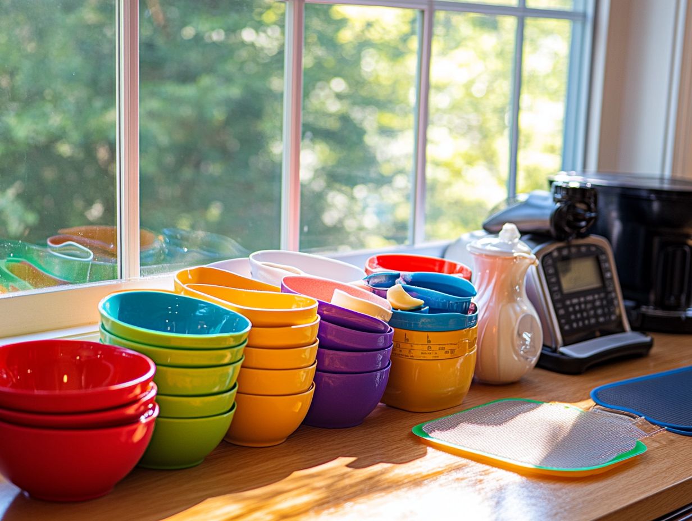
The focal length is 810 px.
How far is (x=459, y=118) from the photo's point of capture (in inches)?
74.3

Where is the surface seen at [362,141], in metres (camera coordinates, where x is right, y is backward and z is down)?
(0.04, -1.72, -0.25)

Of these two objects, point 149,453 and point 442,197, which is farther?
point 442,197

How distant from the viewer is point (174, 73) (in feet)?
4.70

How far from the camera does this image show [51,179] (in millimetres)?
1237

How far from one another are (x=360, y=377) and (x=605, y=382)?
1.72 feet

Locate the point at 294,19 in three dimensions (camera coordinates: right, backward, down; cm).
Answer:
(-10, -149, -44)

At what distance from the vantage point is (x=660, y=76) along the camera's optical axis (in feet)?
6.68

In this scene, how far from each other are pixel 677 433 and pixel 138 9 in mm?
1030

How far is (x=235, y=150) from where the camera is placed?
5.10ft

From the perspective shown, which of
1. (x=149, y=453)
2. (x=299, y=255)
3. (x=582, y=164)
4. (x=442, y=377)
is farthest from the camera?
(x=582, y=164)

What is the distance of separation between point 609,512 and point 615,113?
1.44 m

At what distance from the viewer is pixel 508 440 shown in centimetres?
108

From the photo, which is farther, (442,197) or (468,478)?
(442,197)

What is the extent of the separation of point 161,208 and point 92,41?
30 centimetres

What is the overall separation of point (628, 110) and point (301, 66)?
3.31 feet

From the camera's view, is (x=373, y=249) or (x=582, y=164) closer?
(x=373, y=249)

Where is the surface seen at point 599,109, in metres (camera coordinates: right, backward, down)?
(0.65, -2.10, -0.39)

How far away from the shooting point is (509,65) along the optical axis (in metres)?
1.97

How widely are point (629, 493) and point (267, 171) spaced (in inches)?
35.0

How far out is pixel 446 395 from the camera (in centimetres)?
119

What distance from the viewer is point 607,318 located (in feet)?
5.11

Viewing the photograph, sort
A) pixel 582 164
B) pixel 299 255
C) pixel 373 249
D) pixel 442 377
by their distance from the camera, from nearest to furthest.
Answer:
pixel 442 377
pixel 299 255
pixel 373 249
pixel 582 164
